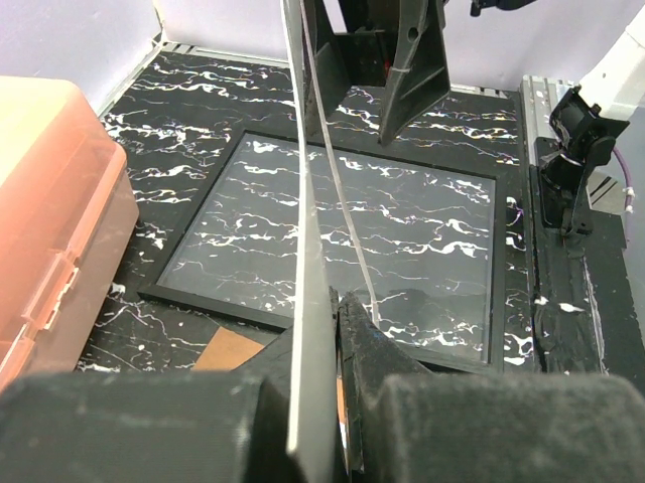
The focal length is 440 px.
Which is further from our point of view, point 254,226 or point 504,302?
point 254,226

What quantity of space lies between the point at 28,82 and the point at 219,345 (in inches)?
13.19

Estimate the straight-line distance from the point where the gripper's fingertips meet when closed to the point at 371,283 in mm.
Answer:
408

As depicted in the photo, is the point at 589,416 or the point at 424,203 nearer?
the point at 589,416

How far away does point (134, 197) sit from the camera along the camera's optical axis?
0.590 meters

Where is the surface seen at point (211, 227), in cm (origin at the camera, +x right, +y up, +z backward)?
(-15.3, 1.9, -61.1)

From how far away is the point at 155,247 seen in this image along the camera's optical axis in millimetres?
592

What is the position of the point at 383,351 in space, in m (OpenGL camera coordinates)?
(0.013, -0.023, -0.090)

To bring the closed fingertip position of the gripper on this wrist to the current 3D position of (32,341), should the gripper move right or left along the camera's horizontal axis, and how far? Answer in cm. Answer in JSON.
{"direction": "left", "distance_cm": 26.0}

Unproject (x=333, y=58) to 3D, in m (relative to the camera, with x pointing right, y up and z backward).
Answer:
(0.009, 0.155, -0.371)

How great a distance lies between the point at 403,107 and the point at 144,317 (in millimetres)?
389

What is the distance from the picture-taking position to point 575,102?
555mm

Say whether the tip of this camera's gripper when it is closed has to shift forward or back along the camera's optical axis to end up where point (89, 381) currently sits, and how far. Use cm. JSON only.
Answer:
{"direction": "back", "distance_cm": 11.5}

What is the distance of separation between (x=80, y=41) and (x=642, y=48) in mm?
805

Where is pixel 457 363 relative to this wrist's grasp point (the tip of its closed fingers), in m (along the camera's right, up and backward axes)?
(0.146, -0.118, -0.329)

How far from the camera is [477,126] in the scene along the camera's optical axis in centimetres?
75.0

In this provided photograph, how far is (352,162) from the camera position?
69.1 cm

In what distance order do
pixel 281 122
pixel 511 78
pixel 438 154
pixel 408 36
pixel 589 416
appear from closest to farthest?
pixel 589 416, pixel 408 36, pixel 438 154, pixel 281 122, pixel 511 78

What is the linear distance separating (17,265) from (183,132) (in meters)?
0.407

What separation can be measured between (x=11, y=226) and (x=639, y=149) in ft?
2.905

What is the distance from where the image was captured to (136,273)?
566mm

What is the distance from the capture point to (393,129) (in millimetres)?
327

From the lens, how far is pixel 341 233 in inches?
23.73

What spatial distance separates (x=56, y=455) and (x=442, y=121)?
797 millimetres

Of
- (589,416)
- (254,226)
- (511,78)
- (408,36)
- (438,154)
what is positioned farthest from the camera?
(511,78)

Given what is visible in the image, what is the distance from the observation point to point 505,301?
53.4 centimetres
